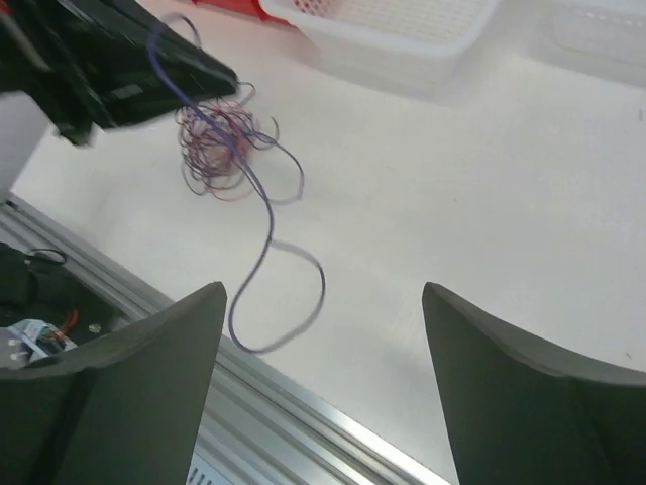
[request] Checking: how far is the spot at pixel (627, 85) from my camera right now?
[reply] 0.414 m
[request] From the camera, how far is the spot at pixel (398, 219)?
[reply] 0.454 m
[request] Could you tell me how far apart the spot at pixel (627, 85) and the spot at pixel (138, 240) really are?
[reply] 0.628 m
